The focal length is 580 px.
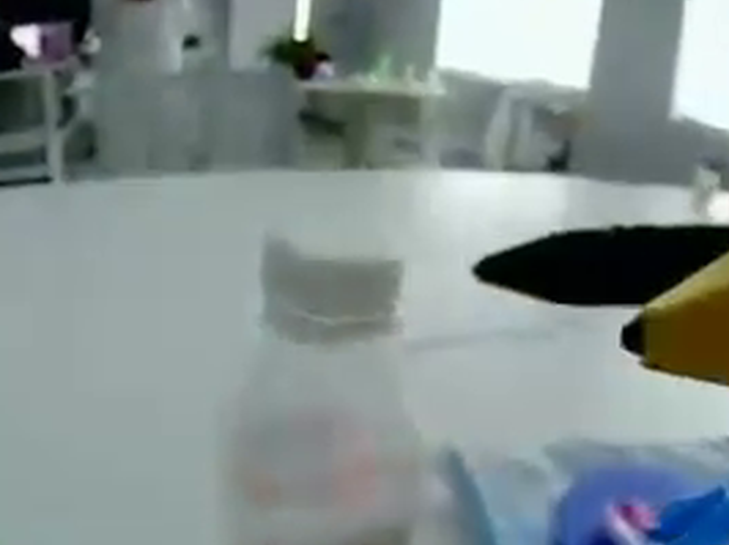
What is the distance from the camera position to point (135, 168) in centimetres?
120.4

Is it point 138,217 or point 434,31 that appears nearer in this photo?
point 138,217

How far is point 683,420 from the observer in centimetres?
38.5

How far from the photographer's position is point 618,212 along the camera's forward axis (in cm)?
99.4

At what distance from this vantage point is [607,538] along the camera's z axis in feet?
0.839

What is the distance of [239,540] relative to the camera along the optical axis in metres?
0.143

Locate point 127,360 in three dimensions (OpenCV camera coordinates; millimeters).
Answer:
(-171, 61, 395)

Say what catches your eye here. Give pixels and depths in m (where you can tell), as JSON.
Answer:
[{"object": "white table", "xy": [47, 360], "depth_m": 0.380}, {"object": "clear plastic bottle", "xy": [316, 497]}]

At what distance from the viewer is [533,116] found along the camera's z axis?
2.857 m

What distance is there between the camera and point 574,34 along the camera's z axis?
306.8 cm

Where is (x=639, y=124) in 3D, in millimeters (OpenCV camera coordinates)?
(1410, -781, 2703)

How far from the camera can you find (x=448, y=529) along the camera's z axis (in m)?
0.277

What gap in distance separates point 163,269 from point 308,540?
462mm

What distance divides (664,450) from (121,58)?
2460mm

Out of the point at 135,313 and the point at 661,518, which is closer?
the point at 661,518

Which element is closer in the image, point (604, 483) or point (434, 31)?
point (604, 483)

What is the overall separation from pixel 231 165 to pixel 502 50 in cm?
295.3

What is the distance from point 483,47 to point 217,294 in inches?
149.61
